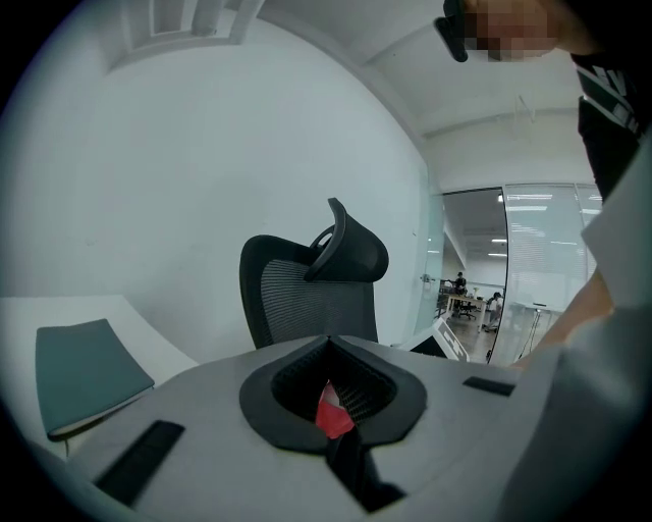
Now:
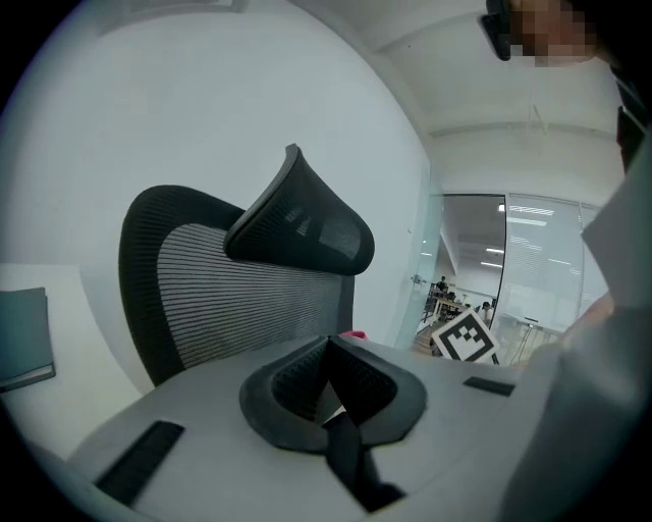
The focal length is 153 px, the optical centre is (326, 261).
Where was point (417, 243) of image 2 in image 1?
[422, 244]
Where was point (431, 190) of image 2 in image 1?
[430, 191]
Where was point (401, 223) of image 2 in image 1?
[406, 228]
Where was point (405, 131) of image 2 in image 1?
[400, 139]
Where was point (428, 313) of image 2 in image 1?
[441, 310]
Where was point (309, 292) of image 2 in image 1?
[343, 298]
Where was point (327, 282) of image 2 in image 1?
[350, 291]
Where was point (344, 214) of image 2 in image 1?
[363, 235]
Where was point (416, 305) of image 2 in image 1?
[428, 303]
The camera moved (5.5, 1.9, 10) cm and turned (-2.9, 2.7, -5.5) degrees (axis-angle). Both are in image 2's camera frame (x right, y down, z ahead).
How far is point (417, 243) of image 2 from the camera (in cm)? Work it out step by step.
Match in image 1: (422, 244)
Lens distortion: too large to triangulate
Depth by eye ≈ 142.7 cm
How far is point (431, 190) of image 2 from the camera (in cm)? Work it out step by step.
Match in image 1: (430, 191)
Lens distortion: too large to triangulate
Depth by eye ≈ 158.7 cm
